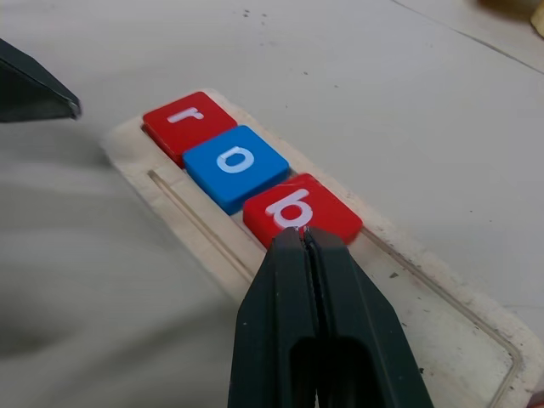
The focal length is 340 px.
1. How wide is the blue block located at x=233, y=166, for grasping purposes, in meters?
About 0.030 m.
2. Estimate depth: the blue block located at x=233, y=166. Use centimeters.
The depth is 12.0 cm.
